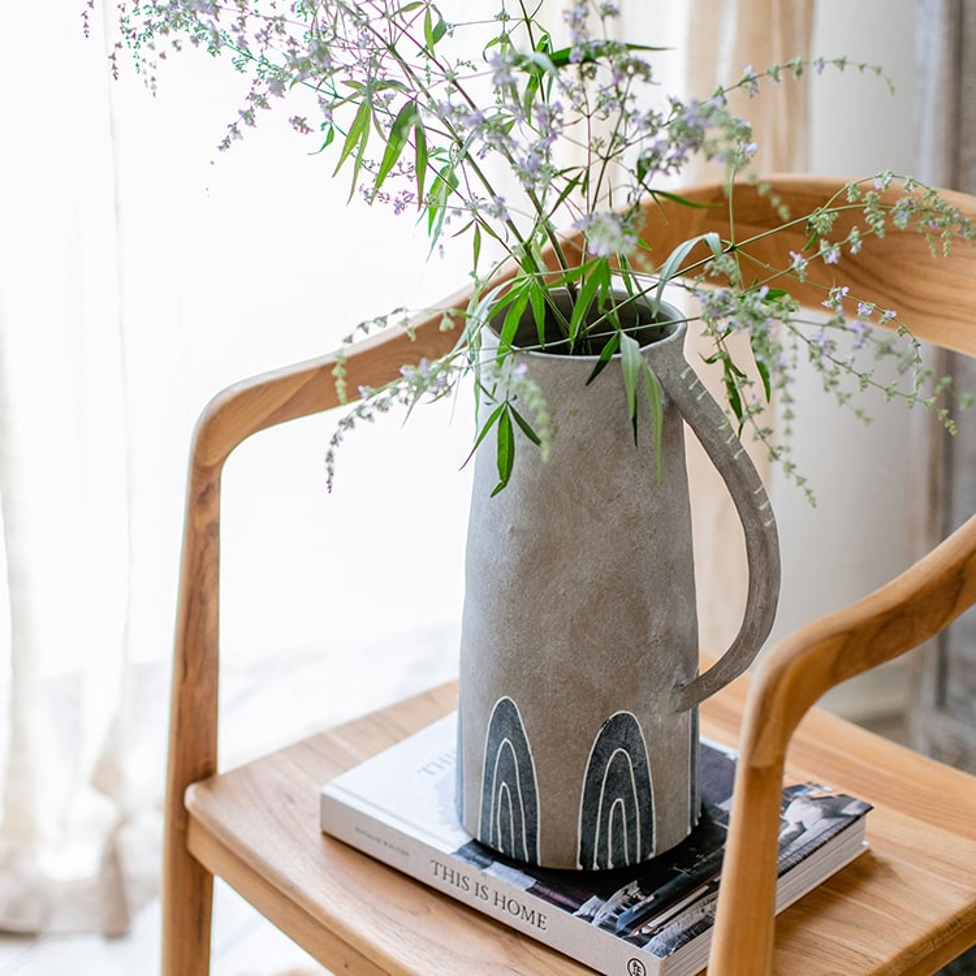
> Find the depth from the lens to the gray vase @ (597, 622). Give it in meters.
1.24 m
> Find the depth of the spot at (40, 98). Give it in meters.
1.73 m
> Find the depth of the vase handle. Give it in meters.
1.23 m
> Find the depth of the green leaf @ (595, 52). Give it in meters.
1.10 m
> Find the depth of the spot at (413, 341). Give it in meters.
1.46 m
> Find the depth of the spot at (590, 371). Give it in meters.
1.20 m
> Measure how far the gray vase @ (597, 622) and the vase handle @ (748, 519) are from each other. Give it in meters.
0.11 m
